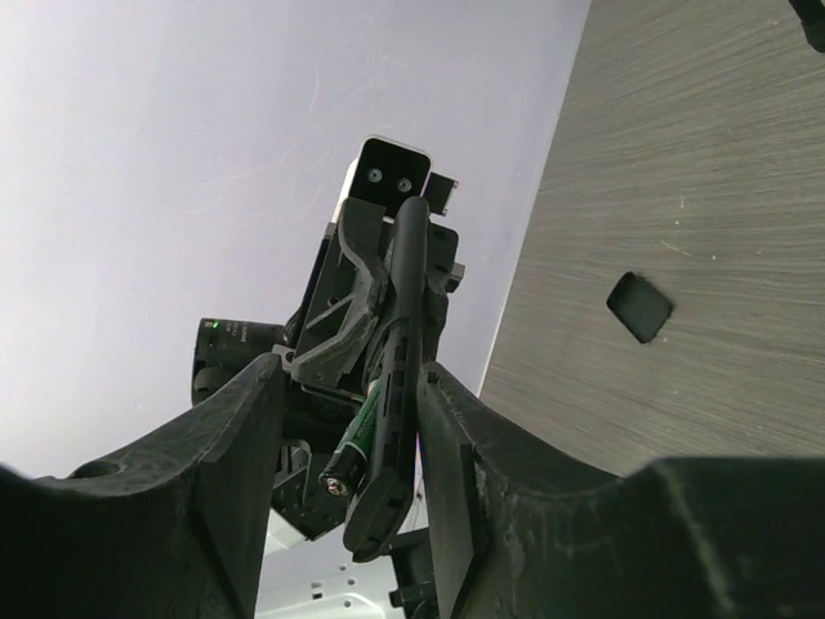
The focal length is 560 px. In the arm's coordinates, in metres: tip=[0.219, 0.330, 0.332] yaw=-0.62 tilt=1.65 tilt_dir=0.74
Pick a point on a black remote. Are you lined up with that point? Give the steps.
Black remote: pixel (392, 374)
Going straight down, the gripper lands at: (389, 385)
Gap right in the picture ≈ 0.000 m
Gap up in the picture ≈ 0.006 m
Picture right, in the arm's axes = (cos(yaw), sin(yaw)) = (cos(-0.62), sin(-0.62)) = (0.814, -0.581)
Picture up, in the arm's axes = (-sin(yaw), cos(yaw)) = (0.581, 0.814)
Move = gap right × picture right + gap up × picture up = 0.000 × (0.814, -0.581) + 0.006 × (0.581, 0.814) = (0.003, 0.005) m
Target = tip + move = (0.219, 0.330) + (0.003, 0.005) = (0.222, 0.335) m
Length of the move = √(0.003² + 0.005²) = 0.006 m
Lined up (within 0.02 m)? 0.006 < 0.02, so yes
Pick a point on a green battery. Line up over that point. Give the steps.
Green battery: pixel (356, 441)
Going straight down, the gripper lands at: (389, 385)
Gap right in the picture ≈ -0.009 m
Gap up in the picture ≈ -0.014 m
Picture right, in the arm's axes = (cos(yaw), sin(yaw)) = (cos(-0.62), sin(-0.62)) = (0.814, -0.581)
Picture up, in the arm's axes = (-sin(yaw), cos(yaw)) = (0.581, 0.814)
Move = gap right × picture right + gap up × picture up = -0.009 × (0.814, -0.581) + (-0.014) × (0.581, 0.814) = (-0.015, -0.006) m
Target = tip + move = (0.219, 0.330) + (-0.015, -0.006) = (0.204, 0.324) m
Length of the move = √((-0.015)² + (-0.006)²) = 0.016 m
Lined up to begin with (within 0.02 m)? 0.016 < 0.02, so yes
